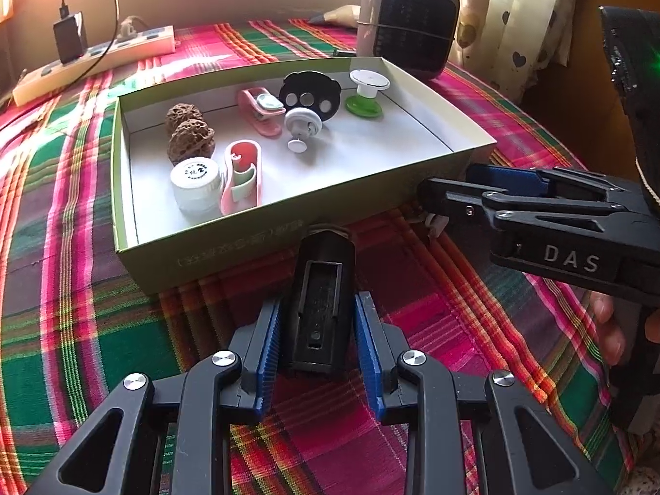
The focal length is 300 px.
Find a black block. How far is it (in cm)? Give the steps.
Position in the image: (319, 308)
Endpoints: (288, 296), (354, 303)
Size in pixels = √((354 - 288)² + (303 - 296)²) = 66 px
Physical size ≈ 2.6 cm
Distance = focal length × physical size / size in pixels = 300 × 2.6 / 66 = 11.8 cm
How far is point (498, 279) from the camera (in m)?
0.152
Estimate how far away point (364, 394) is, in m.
0.108
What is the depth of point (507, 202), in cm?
10.3
